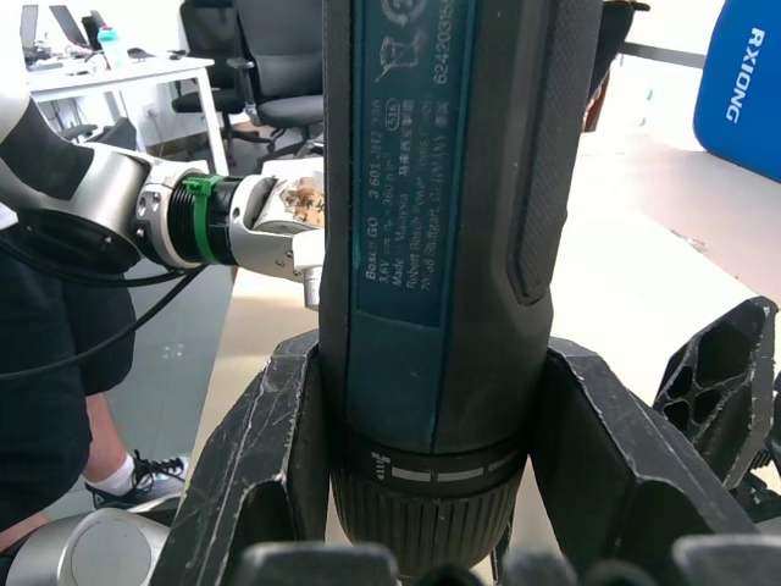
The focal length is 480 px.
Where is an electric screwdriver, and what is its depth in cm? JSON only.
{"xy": [457, 97], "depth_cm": 5.6}
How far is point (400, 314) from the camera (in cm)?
6.5
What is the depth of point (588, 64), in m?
0.061
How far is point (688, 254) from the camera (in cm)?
41.0
